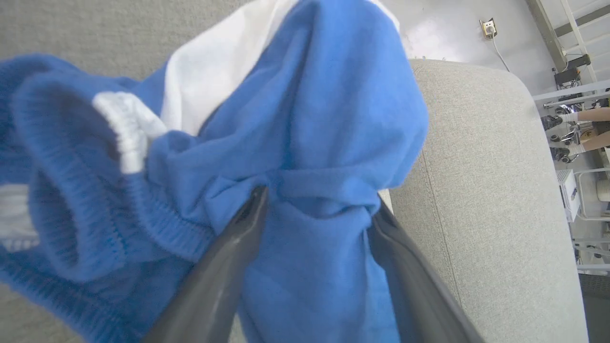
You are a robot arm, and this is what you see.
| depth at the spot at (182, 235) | 8.7 cm |
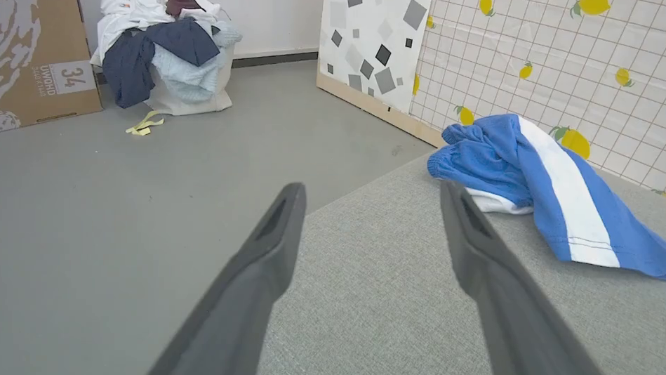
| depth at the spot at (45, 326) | 63.9 cm |
